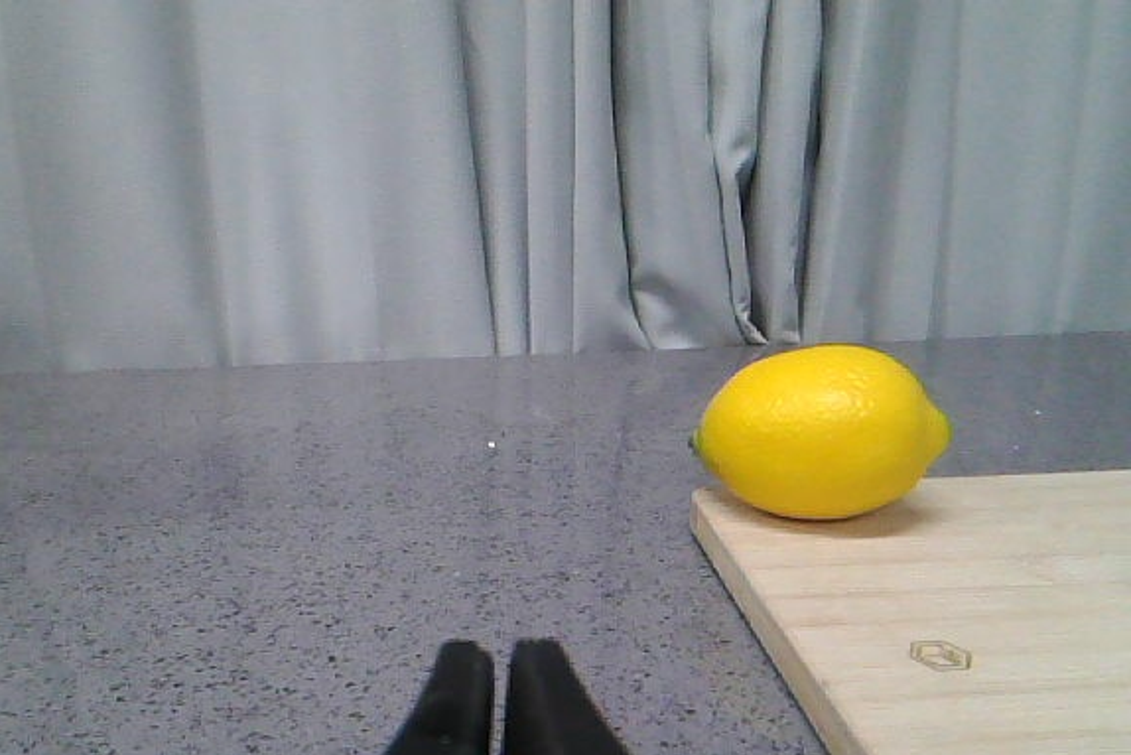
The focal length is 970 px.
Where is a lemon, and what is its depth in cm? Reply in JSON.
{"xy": [822, 432], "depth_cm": 34.5}
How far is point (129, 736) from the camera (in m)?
0.289
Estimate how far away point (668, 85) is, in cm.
65.7
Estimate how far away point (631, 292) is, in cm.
72.6
